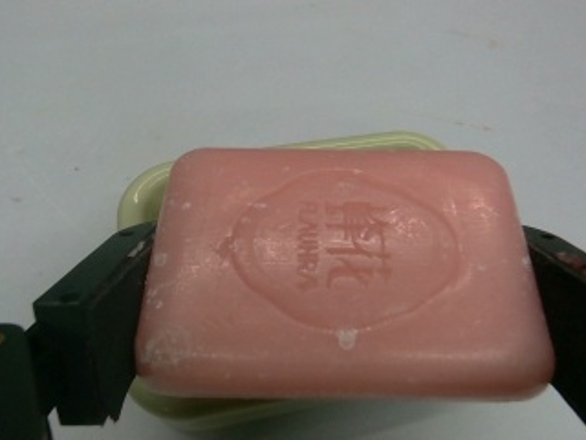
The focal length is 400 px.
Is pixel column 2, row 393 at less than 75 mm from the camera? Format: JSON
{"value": true}
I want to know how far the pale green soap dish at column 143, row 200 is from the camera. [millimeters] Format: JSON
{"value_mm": 134}
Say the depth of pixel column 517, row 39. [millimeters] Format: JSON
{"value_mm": 239}
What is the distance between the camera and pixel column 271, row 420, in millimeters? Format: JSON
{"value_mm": 131}
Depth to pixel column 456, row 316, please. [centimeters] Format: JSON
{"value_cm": 7.0}
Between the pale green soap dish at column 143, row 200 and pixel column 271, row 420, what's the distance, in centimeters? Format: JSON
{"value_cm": 8.5}
